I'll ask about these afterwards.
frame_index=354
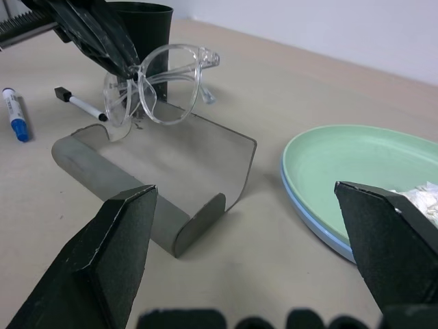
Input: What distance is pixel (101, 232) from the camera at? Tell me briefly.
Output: Pixel (101, 232) is at a depth of 66 mm.
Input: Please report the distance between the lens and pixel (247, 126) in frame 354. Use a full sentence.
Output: Looking through the camera, pixel (247, 126) in frame 354 is about 323 mm away.
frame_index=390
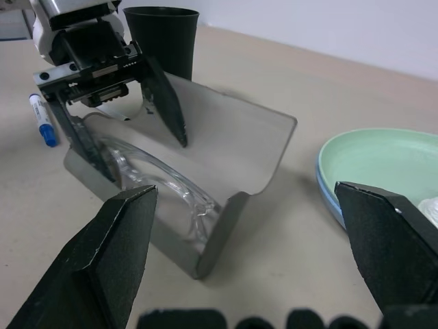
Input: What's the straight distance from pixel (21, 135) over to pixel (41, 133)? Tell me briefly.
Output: Pixel (21, 135) and pixel (41, 133) sit about 32 mm from each other.
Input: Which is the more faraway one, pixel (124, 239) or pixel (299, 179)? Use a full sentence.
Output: Of pixel (124, 239) and pixel (299, 179), the one sitting further away is pixel (299, 179).
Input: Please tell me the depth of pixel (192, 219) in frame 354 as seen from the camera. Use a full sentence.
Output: Relative to the camera, pixel (192, 219) in frame 354 sits at a depth of 169 mm.
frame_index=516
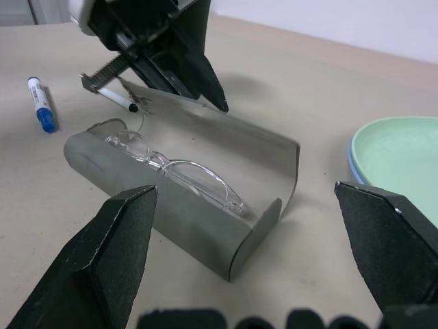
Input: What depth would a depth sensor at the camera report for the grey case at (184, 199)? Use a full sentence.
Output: From the look of it, the grey case at (184, 199) is 155 mm from the camera.
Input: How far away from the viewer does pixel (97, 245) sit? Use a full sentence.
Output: From the viewpoint of this photo, pixel (97, 245) is 63 mm away.
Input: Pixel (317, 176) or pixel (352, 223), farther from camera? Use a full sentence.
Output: Looking at pixel (317, 176) and pixel (352, 223), the one further back is pixel (317, 176).
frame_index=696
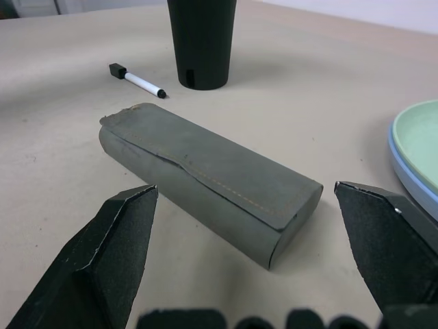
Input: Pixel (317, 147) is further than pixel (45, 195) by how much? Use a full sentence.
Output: Measured from the camera, pixel (317, 147) sits behind pixel (45, 195) by 35 mm.
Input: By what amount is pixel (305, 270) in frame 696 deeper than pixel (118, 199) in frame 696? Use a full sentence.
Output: Behind pixel (118, 199) in frame 696, at a greater camera distance, sits pixel (305, 270) in frame 696, by 60 mm.
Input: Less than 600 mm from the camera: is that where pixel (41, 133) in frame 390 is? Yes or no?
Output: yes
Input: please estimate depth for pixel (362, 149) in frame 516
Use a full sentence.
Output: The camera sees pixel (362, 149) in frame 516 at a depth of 217 mm.
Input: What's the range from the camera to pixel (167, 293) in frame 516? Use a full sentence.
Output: The z-distance from the camera to pixel (167, 293) in frame 516 is 140 mm.
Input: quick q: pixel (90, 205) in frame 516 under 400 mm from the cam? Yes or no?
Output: yes
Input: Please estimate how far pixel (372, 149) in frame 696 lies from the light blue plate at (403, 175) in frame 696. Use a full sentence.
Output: Between pixel (372, 149) in frame 696 and the light blue plate at (403, 175) in frame 696, the distance is 54 mm.
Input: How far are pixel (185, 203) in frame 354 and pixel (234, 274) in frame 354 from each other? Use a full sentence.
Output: From pixel (185, 203) in frame 354 to pixel (234, 274) in frame 354 it is 67 mm.
